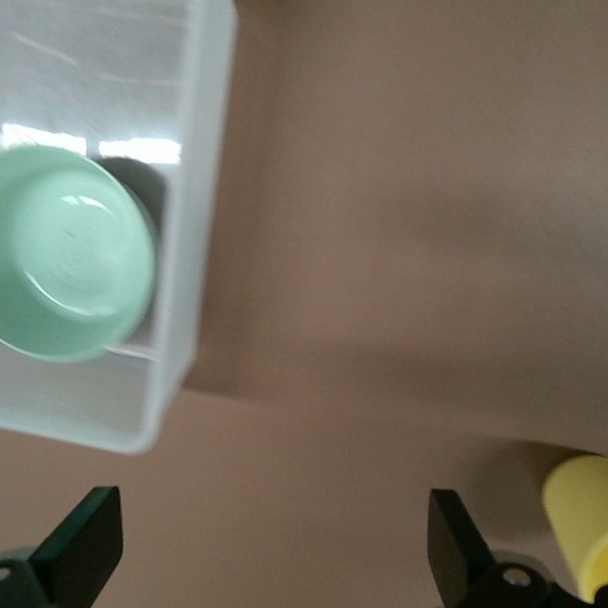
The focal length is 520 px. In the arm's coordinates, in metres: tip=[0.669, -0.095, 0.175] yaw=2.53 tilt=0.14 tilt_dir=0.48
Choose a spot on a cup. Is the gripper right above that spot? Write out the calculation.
Cup: at (604, 538)
Spot straight below the gripper: (309, 360)
Offset right in the image ~ 0.157 m
Offset up in the image ~ -0.076 m
Image right, in the arm's axes = (cos(yaw), sin(yaw)) = (cos(2.53), sin(2.53)) = (-0.819, 0.574)
Image up, in the arm's axes = (-sin(yaw), cos(yaw)) = (-0.574, -0.819)
Move = offset right * image right + offset up * image up = 0.157 * (-0.819, 0.574) + (-0.076) * (-0.574, -0.819) = (-0.085, 0.152) m
Target = tip + move = (0.669, -0.095) + (-0.085, 0.152) = (0.584, 0.057) m
Length of the move = sqrt((-0.085)**2 + 0.152**2) = 0.174 m
Lined up (within 0.02 m)? 0.174 >= 0.02, so no
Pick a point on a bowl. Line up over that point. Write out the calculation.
Bowl: at (47, 241)
Spot straight below the gripper: (309, 360)
Offset right in the image ~ -0.166 m
Offset up in the image ~ 0.079 m
Image right, in the arm's axes = (cos(yaw), sin(yaw)) = (cos(2.53), sin(2.53)) = (-0.819, 0.574)
Image up, in the arm's axes = (-sin(yaw), cos(yaw)) = (-0.574, -0.819)
Move = offset right * image right + offset up * image up = -0.166 * (-0.819, 0.574) + 0.079 * (-0.574, -0.819) = (0.091, -0.160) m
Target = tip + move = (0.669, -0.095) + (0.091, -0.160) = (0.760, -0.255) m
Length of the move = sqrt(0.091**2 + (-0.160)**2) = 0.184 m
Lined up before the move (within 0.02 m)? 0.184 >= 0.02, so no
